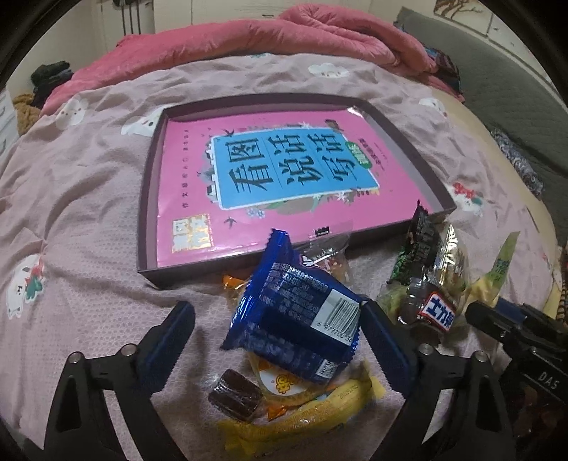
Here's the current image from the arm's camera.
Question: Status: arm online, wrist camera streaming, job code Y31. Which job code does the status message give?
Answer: The job code is Y31.

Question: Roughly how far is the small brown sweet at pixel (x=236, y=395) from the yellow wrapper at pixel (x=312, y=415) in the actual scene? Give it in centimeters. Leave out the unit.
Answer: 4.5

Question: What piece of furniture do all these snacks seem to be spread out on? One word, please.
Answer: Bed

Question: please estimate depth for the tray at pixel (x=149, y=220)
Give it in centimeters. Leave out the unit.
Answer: 15.3

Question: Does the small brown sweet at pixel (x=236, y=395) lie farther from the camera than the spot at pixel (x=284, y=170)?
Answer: no

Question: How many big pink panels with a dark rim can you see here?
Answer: Just one

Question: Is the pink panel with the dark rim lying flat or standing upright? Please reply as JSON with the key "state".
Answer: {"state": "lying flat"}

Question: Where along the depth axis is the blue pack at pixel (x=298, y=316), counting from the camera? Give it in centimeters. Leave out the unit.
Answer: 9.8

